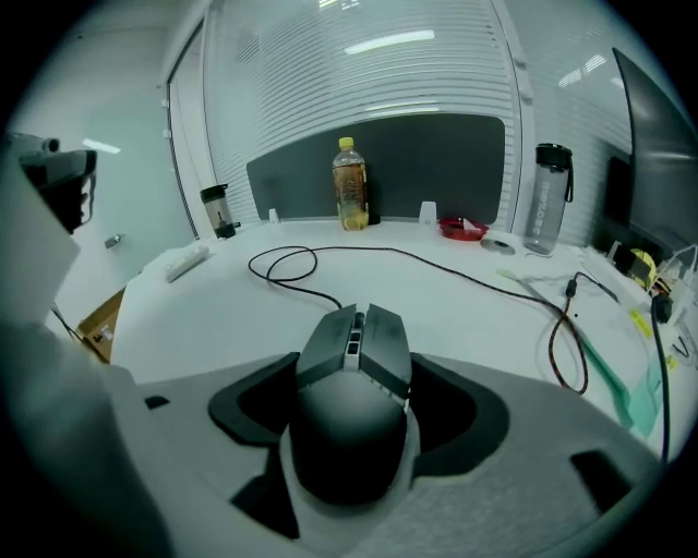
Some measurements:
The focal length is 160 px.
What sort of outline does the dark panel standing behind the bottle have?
It is a wide rectangle with rounded upper corners.
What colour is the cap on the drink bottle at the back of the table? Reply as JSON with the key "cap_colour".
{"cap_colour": "yellow"}
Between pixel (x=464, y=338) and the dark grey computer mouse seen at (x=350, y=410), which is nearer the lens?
the dark grey computer mouse seen at (x=350, y=410)
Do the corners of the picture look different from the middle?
Yes, the corners are black, while the middle shows a brightly lit scene.
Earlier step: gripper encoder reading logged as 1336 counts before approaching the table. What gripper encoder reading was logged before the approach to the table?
1336 counts
